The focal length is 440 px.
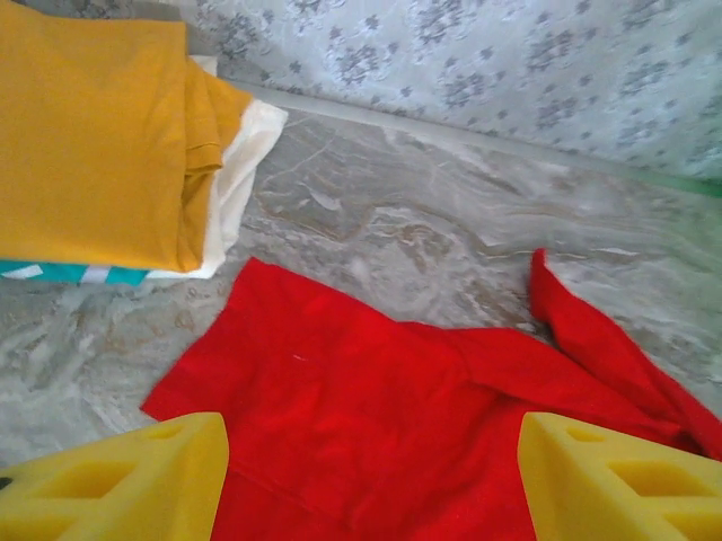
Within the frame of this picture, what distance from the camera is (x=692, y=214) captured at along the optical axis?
0.544m

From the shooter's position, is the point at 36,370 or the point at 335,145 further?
the point at 335,145

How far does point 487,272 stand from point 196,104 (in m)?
0.282

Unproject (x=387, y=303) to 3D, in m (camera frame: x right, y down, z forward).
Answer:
(0.017, 0.027, 0.364)

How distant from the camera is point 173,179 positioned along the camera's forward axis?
294 mm

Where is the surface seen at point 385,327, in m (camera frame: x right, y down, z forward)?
(0.015, 0.044, 0.344)

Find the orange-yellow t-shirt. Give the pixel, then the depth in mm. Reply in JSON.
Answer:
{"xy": [90, 124], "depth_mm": 289}

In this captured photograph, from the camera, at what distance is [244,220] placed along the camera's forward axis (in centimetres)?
35.8

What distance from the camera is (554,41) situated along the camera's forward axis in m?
0.413

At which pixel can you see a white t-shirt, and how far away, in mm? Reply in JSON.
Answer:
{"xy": [243, 169], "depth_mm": 362}

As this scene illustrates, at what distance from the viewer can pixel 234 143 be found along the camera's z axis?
1.194 feet

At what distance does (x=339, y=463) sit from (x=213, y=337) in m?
0.121

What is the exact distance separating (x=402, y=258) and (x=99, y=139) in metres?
0.241

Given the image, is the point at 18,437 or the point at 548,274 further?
the point at 548,274

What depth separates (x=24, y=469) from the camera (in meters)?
0.067

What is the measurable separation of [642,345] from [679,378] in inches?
1.81

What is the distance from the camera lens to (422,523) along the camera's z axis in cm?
29.0

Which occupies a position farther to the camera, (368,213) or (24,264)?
(368,213)

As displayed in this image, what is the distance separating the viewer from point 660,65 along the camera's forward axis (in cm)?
44.0
